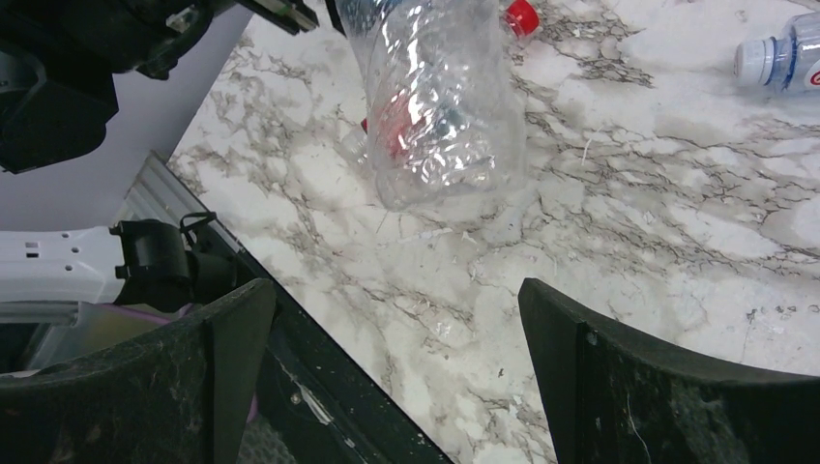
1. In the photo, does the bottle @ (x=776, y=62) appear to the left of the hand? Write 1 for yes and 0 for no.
0
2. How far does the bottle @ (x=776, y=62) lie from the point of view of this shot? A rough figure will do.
About 29 cm
